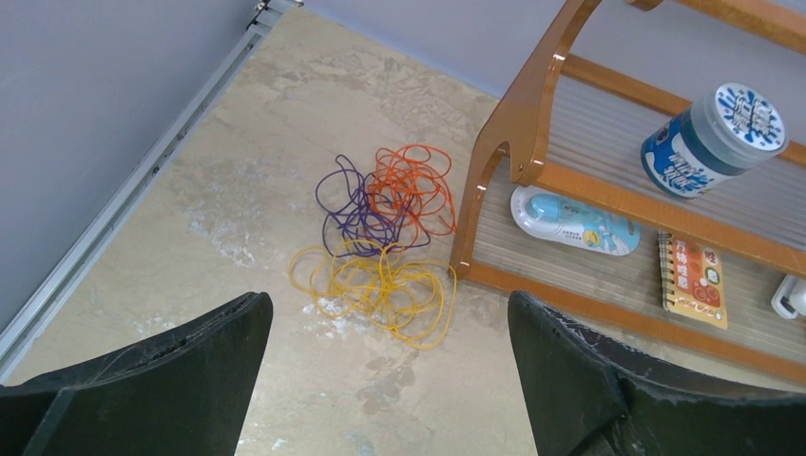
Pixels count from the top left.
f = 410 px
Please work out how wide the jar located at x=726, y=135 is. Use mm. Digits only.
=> 62
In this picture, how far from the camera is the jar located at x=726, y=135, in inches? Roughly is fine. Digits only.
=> 11
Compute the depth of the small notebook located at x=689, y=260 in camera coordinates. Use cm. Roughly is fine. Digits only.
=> 48
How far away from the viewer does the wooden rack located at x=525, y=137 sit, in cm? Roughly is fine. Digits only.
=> 33
